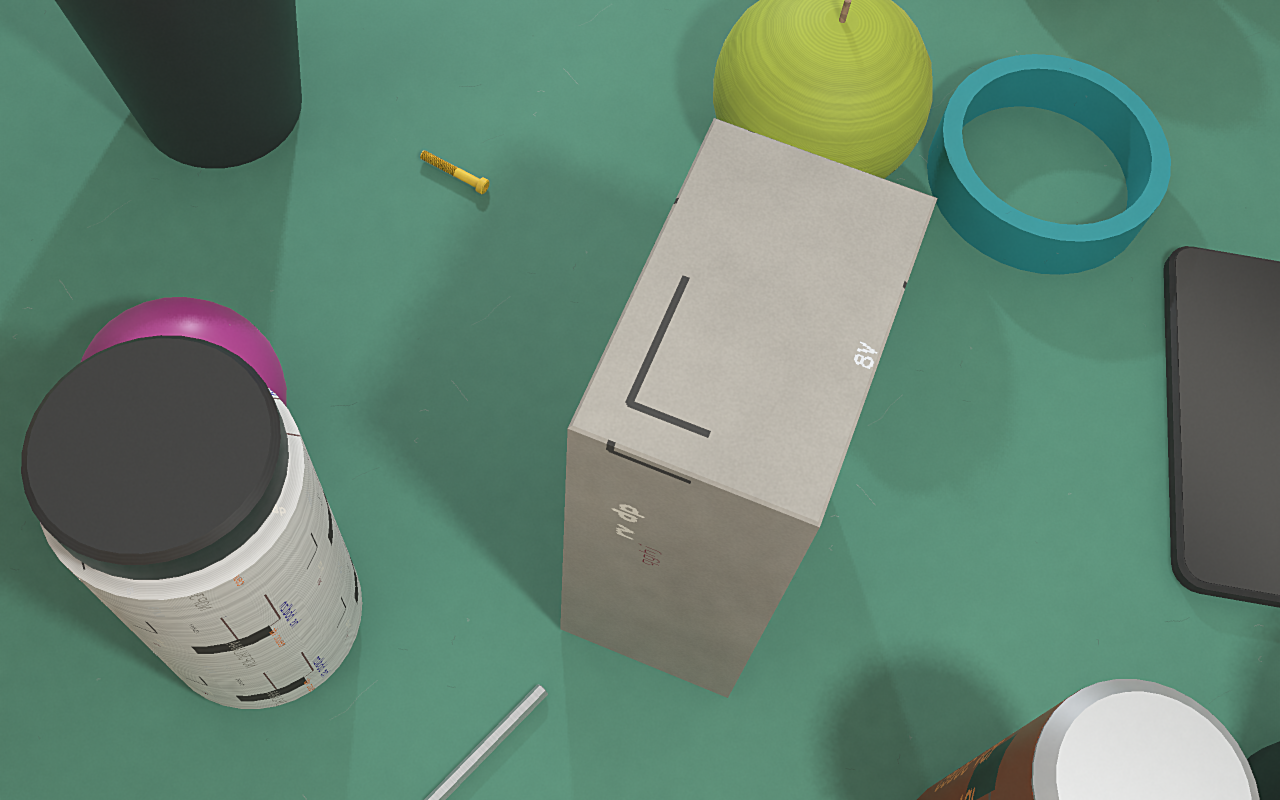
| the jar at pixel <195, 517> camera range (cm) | 30.0 |
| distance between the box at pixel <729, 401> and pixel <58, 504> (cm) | 15.6 |
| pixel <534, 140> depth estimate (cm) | 52.8 |
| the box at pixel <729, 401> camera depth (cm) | 29.8 |
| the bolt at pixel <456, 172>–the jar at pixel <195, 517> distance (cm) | 24.4 |
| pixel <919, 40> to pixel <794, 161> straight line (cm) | 17.8 |
